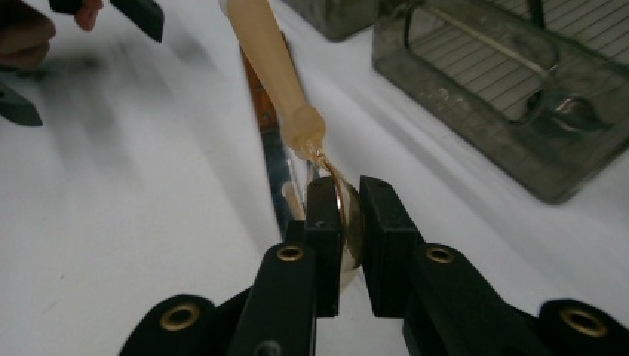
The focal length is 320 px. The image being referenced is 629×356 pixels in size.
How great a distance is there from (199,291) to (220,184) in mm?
61

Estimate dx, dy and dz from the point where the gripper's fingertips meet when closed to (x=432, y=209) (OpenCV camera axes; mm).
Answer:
(53, 10, 56)

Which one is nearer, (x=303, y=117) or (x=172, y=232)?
(x=303, y=117)

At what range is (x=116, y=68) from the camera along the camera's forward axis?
264 millimetres

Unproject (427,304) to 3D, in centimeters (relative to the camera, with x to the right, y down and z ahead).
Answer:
(2.0, 2.2, 5.7)

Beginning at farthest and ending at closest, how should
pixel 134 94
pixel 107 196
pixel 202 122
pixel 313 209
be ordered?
pixel 134 94 → pixel 202 122 → pixel 107 196 → pixel 313 209

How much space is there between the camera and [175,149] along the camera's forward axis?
0.209m

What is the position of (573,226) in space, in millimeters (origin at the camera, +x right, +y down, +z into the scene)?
(127, 24, 157)

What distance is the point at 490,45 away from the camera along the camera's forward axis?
0.145 m

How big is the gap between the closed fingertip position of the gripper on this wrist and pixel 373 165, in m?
0.081

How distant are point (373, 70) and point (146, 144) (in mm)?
166

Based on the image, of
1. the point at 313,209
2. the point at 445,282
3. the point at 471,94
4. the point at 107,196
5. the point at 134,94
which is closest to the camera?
the point at 445,282

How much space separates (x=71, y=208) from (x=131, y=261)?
0.059 metres

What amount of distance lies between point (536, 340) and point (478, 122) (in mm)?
149

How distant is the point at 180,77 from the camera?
24.9cm

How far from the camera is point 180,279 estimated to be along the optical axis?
16.0 cm

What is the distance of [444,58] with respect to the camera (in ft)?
0.758

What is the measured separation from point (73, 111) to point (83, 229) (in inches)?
4.24

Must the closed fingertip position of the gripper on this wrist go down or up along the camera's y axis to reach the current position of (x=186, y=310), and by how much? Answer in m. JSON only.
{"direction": "down", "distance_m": 0.016}

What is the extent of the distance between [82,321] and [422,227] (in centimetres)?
17.1

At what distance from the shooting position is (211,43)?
0.272 meters

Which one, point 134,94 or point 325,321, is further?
point 134,94

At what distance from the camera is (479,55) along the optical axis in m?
0.228

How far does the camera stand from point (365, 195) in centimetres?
8.7

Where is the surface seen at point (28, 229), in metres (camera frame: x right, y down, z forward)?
(-0.165, 0.030, 0.185)

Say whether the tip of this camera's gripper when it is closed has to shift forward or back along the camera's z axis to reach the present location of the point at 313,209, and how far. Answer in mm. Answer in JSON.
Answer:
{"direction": "back", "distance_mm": 34}
